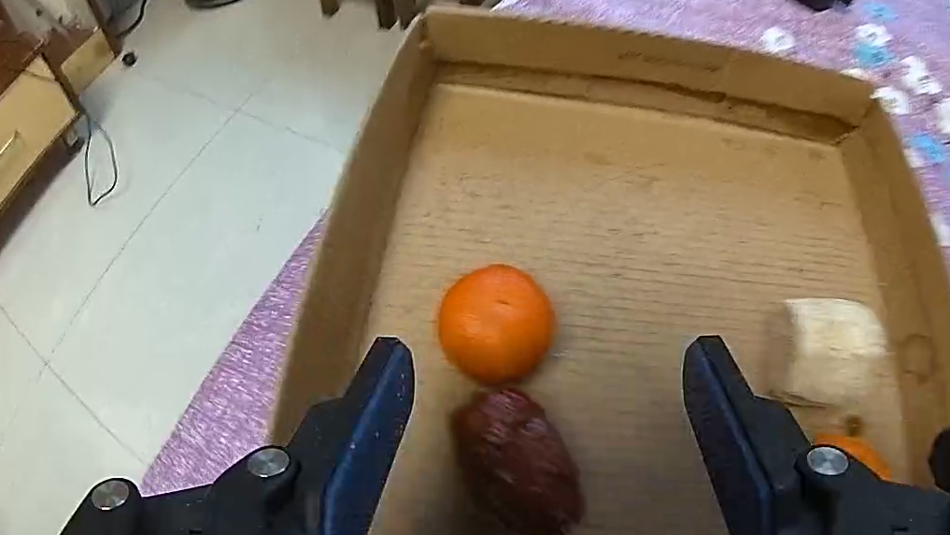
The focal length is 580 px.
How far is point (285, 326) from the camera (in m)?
0.183
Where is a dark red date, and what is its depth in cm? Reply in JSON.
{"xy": [519, 461], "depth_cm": 13.3}
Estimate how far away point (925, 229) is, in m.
0.187
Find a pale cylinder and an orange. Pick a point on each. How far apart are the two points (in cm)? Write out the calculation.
Pale cylinder: at (826, 350), depth ≈ 15.2 cm
Orange: at (496, 324), depth ≈ 15.2 cm
Difference in the image plane ≈ 9.7 cm
Depth difference = 15.2 − 15.2 = 0.0 cm
Distance = √(difference in the image plane² + depth difference²) = √(9.7² + 0.0²) = 9.7 cm
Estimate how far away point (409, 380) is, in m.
0.114
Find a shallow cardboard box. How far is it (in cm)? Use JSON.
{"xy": [650, 63], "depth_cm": 22.8}
